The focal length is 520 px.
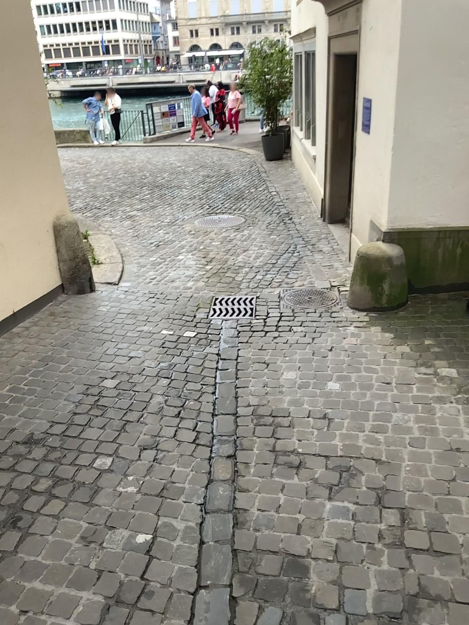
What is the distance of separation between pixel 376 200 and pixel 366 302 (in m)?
1.01

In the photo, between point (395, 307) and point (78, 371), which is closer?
point (78, 371)

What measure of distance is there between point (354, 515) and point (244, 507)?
0.45 m

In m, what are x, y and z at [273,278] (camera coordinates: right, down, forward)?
(0.38, -0.26, 4.98)

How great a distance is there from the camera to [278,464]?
242 cm

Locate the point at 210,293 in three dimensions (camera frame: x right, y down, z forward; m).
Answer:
(-0.21, -0.11, 4.67)

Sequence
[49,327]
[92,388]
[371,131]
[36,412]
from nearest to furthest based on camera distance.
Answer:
[36,412]
[92,388]
[49,327]
[371,131]

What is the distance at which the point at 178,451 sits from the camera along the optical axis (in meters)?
2.55

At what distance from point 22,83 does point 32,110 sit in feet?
0.63

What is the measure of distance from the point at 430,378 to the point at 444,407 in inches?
12.5

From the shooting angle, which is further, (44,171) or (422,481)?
(44,171)

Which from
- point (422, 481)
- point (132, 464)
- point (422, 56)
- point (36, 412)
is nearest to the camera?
point (422, 481)

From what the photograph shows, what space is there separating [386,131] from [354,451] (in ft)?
8.75

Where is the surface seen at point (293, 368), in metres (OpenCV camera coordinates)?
(0.38, 0.40, 3.29)

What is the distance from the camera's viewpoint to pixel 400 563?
1.84m

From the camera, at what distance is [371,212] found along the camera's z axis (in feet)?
15.1

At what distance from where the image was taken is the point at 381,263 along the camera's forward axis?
400cm

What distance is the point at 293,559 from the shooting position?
6.24 feet

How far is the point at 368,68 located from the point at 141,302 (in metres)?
2.79

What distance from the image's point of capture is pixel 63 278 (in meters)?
4.54

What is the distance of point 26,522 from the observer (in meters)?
2.12

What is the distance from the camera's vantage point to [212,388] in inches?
123

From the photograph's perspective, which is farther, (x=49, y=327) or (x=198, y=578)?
(x=49, y=327)
